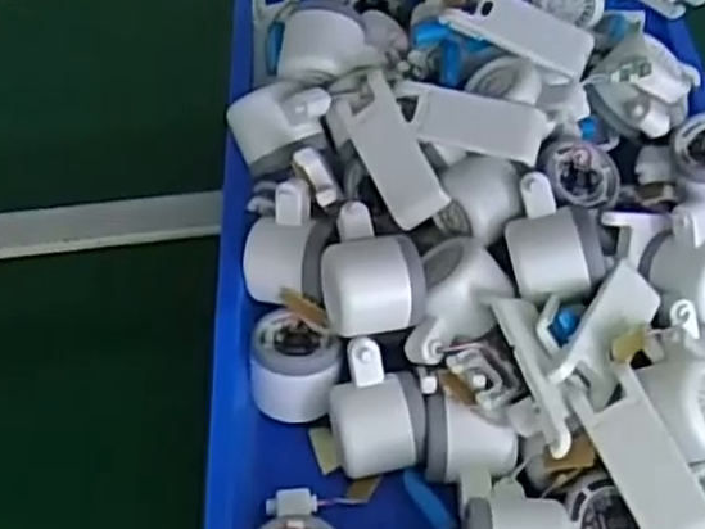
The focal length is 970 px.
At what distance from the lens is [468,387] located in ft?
1.900

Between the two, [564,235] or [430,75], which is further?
[430,75]

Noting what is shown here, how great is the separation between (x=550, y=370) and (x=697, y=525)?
11.3 centimetres

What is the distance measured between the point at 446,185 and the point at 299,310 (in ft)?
0.410

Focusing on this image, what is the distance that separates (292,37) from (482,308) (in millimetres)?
245

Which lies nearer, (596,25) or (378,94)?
(378,94)

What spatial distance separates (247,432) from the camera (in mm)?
613

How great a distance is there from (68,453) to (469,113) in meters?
0.345

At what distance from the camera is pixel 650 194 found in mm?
662

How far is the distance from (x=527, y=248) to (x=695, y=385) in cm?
12.9

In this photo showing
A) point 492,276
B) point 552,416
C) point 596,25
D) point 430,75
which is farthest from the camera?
point 596,25

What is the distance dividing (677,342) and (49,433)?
40.4cm

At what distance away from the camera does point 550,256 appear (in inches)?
23.27

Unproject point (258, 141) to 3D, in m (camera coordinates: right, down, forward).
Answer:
(-0.065, -0.085, 0.672)

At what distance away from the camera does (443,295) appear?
0.595m

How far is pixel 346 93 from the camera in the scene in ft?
2.165

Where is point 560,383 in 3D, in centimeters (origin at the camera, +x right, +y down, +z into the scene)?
(12.0, 6.9, 55.8)

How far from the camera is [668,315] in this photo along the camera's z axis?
60.1 centimetres

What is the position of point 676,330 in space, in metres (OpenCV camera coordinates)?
(0.195, 0.040, 0.581)

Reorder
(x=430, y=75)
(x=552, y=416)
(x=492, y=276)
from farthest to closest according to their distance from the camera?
(x=430, y=75)
(x=492, y=276)
(x=552, y=416)

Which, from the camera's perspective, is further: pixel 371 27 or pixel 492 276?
pixel 371 27

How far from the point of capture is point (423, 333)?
600mm

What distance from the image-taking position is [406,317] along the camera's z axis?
58.7 cm
